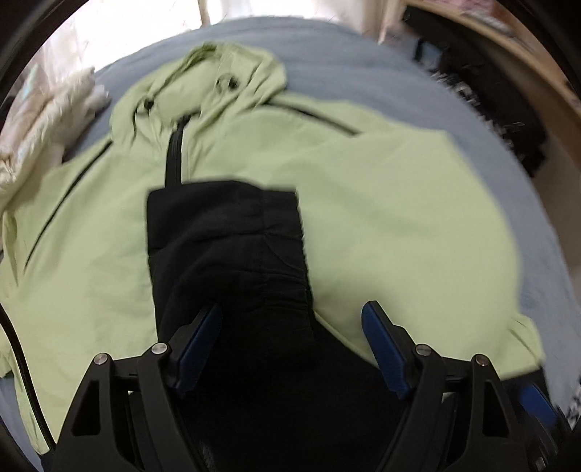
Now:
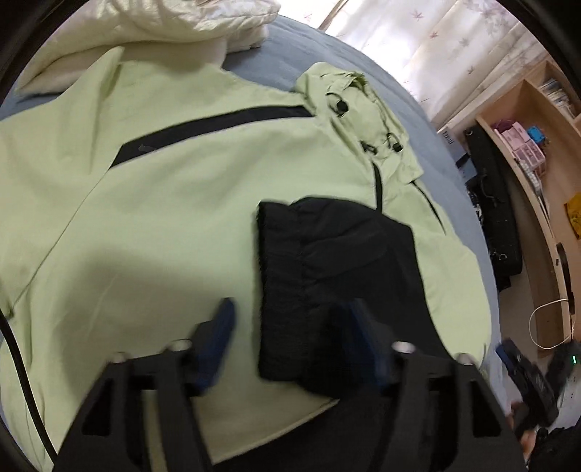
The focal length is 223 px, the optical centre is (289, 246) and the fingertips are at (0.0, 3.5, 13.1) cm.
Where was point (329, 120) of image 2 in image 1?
[131, 133]
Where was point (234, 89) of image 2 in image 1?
[65, 176]
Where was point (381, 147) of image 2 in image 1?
[205, 104]
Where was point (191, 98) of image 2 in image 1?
[45, 206]
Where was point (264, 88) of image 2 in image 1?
[84, 154]
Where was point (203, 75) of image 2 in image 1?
[43, 187]
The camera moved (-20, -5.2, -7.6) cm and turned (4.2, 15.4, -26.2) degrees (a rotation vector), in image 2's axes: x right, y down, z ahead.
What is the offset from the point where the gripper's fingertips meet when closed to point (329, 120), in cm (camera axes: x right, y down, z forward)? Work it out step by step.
Match in image 1: (131, 133)
Lens distortion: too large to triangulate
Depth ~ 22.4 cm
Right of the camera ~ 4.6 cm
Down from the camera ~ -14.5 cm
Offset = (right, down, depth) - fingertips = (4.6, -14.5, 22.4) - (0.0, 3.5, 13.1) = (4.6, -18.0, 9.3) cm
Is that point where the fingertips would close? no
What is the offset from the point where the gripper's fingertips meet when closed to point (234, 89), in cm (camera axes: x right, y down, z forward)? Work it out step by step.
Match in image 1: (65, 176)
Lens distortion: too large to triangulate
Depth ~ 17.4 cm
Right of the camera ~ -5.4 cm
Down from the camera ~ -15.5 cm
Offset = (right, down, depth) - fingertips = (-5.4, -15.5, 17.4) - (0.0, 3.5, 13.1) = (-5.4, -19.0, 4.3) cm
Is that point where the fingertips would close? no
